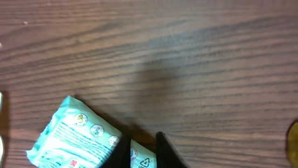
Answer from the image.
The distance from the gripper fingertips to the teal packet at column 79, row 135 is what? Use cm.
8.1
